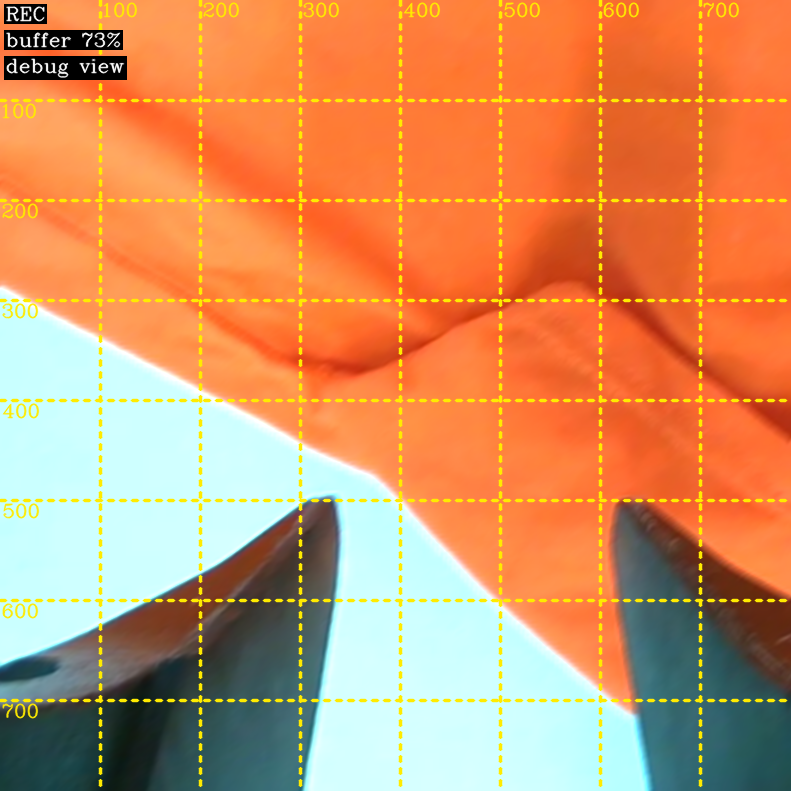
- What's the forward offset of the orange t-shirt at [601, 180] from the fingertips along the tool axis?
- 4.0 inches.
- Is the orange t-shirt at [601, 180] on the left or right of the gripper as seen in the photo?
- Right.
